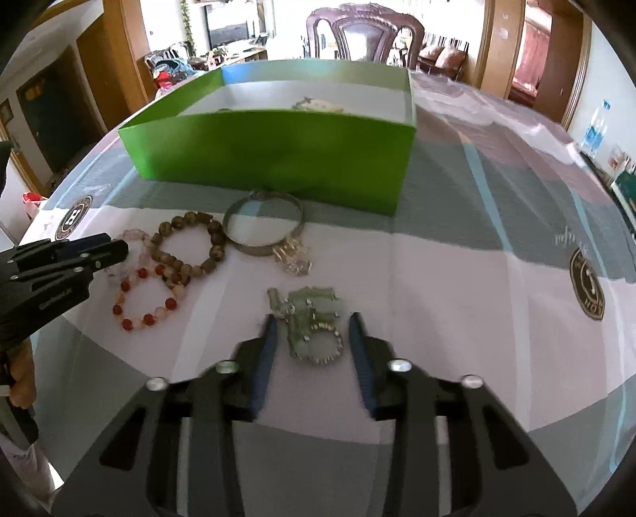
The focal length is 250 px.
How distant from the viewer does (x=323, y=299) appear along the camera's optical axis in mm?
134

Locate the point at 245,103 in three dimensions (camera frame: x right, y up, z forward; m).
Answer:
(-0.103, 0.232, 0.305)

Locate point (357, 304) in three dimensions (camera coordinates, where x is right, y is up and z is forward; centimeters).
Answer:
(2.4, -2.6, 13.6)

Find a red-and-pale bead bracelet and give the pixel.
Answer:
(127, 324)

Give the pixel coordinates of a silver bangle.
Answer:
(254, 248)

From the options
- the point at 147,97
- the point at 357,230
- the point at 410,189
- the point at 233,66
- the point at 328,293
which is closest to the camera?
the point at 328,293

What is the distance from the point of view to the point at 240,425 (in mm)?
99

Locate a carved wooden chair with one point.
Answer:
[366,35]

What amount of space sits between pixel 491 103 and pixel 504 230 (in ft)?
1.63

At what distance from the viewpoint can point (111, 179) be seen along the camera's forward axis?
0.24m

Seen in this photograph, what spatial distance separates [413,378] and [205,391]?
6.8 cm

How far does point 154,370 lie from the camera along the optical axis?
0.11 metres

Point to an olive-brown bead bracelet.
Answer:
[214, 254]

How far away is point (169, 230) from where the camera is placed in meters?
0.17

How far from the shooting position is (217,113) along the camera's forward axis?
13.5 cm

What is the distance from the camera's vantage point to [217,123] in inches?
5.57

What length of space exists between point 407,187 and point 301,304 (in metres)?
0.13

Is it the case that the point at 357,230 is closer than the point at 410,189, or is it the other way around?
the point at 357,230

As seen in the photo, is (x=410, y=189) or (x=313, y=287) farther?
(x=410, y=189)

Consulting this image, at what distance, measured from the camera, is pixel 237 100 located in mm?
306

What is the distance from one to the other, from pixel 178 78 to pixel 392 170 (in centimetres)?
311.6
